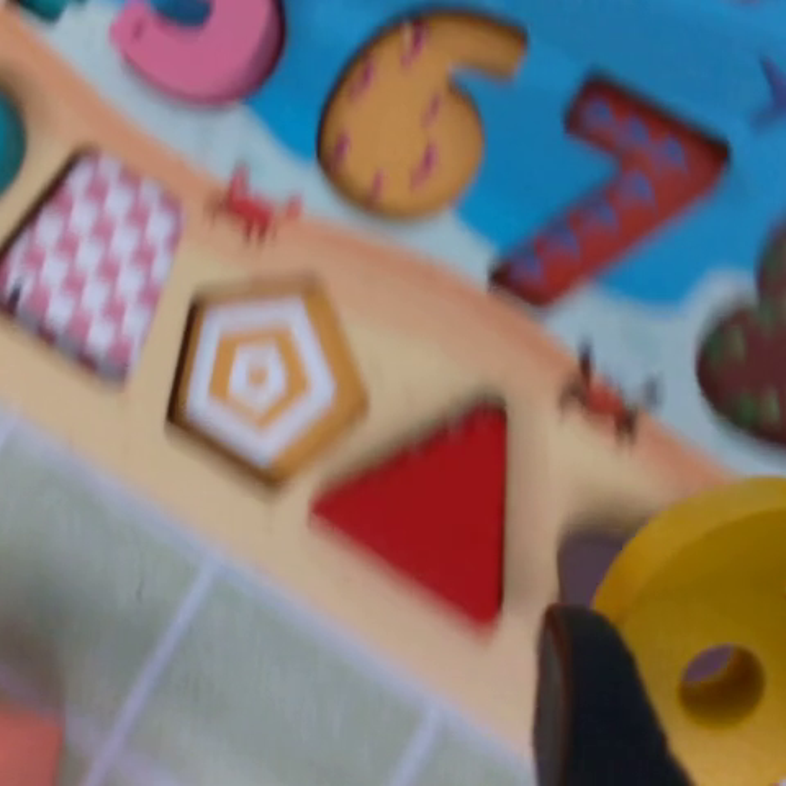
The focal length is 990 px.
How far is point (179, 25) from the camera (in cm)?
17.2
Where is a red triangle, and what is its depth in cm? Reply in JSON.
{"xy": [433, 510], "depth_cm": 16.4}
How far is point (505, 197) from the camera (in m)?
0.17
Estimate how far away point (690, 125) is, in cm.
16.6
